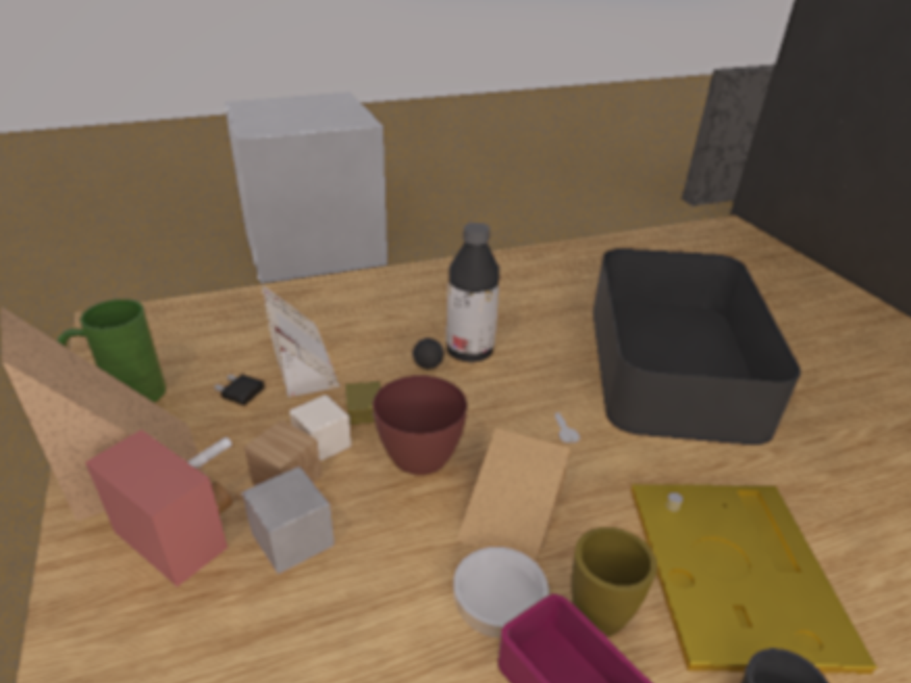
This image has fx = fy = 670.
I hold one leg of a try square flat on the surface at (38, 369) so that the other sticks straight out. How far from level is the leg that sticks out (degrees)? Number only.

34

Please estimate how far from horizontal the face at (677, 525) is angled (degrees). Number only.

0

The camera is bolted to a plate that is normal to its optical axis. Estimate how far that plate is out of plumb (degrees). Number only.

33

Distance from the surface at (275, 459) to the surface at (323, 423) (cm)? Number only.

7

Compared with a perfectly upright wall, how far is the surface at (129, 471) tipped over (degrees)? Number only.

90

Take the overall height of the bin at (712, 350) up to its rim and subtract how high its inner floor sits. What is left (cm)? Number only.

8

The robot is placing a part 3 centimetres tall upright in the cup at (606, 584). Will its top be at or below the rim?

yes

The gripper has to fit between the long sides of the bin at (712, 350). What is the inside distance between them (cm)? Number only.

18

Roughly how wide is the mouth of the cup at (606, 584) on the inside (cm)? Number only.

5

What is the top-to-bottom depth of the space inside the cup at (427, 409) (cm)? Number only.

7

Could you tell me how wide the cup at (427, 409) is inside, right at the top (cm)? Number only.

9

